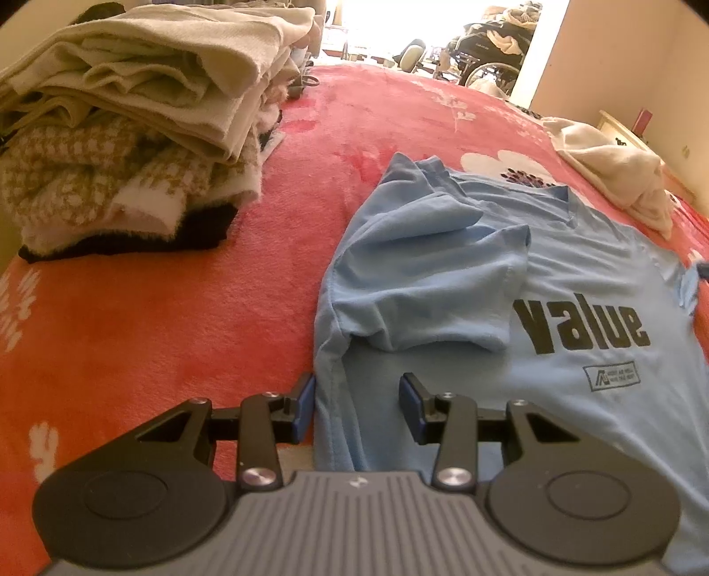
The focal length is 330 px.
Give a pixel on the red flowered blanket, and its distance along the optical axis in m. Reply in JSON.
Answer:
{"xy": [177, 332], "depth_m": 0.173}

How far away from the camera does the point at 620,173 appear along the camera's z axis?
16.92 inches

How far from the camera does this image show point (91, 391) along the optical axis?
139mm

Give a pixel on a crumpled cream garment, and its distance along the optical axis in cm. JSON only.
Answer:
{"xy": [621, 177], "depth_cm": 43.0}

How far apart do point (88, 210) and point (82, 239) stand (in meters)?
0.050

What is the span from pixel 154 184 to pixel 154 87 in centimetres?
6.0

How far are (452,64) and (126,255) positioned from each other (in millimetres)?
2262

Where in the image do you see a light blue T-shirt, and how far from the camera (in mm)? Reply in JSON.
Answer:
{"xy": [576, 275], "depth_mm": 266}

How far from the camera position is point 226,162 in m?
0.193

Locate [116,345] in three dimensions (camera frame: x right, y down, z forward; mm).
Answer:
(-144, 26, 159)

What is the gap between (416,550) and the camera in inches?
1.63

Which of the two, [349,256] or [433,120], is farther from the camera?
[433,120]

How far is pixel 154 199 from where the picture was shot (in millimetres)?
162

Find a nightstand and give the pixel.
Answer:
[621,129]

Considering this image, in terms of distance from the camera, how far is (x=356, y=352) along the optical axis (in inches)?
7.06

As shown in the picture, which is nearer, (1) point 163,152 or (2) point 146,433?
(2) point 146,433

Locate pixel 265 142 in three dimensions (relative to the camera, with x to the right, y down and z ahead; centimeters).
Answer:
(-9.2, -15.9, 29.4)

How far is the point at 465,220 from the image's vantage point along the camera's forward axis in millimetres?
239

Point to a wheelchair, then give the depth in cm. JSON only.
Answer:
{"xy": [483, 49], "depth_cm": 145.3}

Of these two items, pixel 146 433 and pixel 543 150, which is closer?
pixel 146 433

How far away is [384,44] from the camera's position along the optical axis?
2.008 meters

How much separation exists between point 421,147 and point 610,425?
35.5cm
